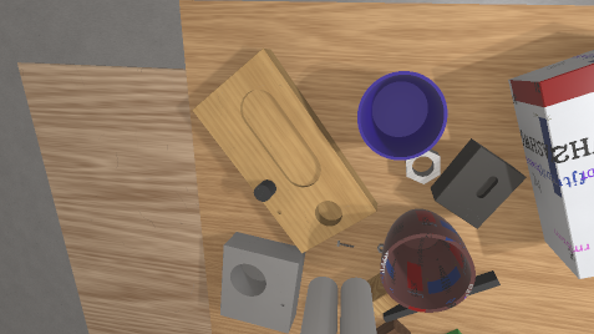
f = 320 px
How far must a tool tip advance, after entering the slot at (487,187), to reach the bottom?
0.7 cm.

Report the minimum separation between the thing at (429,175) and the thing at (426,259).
2.6 cm.

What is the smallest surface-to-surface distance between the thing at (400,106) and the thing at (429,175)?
0.9 cm.

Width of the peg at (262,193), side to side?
1.8 cm.

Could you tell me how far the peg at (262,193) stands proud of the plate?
1.7 cm.

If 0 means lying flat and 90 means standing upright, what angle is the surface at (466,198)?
0 degrees.

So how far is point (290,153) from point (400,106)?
12.0 cm.

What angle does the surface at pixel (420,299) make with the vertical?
1 degree.

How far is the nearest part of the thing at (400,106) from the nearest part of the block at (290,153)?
3.9 cm.

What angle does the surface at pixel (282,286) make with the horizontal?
0 degrees.

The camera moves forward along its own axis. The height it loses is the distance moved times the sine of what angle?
67 degrees.

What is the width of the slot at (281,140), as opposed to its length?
4.1 cm.

